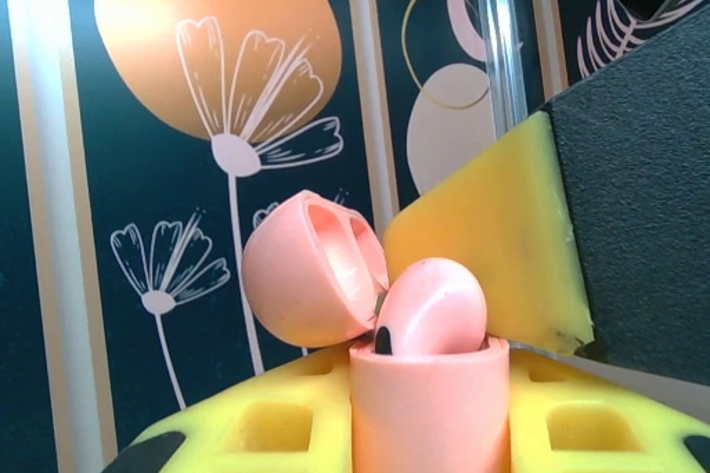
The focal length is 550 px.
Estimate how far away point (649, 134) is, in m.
0.075
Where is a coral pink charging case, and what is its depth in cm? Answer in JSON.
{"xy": [429, 428], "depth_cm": 6.8}
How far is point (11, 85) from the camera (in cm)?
44.4
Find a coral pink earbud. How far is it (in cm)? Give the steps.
Position in the image: (432, 314)
Edges: (382, 306), (486, 306)
Apparent size = 486 − 382 = 104 px
Real size ≈ 1.5 cm
Distance from the camera = focal length × real size / apparent size = 550 × 1.5 / 104 = 7.9 cm
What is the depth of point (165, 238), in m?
0.515
